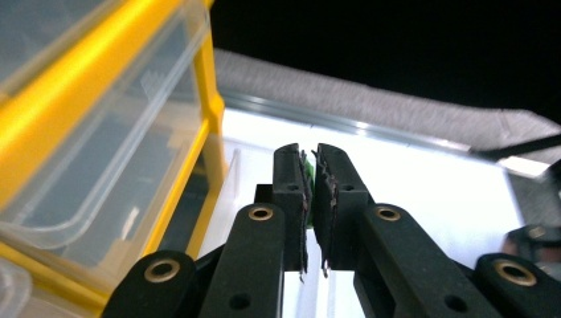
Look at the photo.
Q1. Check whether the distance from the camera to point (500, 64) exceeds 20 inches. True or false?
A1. true

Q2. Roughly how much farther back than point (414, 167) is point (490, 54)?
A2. It's 28.6 inches deeper.

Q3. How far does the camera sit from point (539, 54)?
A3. Approximately 40.9 inches.

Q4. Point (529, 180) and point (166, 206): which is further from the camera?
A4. Point (529, 180) is the more distant one.

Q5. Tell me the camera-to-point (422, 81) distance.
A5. I'd say 48.4 inches.

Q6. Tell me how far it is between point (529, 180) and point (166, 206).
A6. approx 59.8 inches

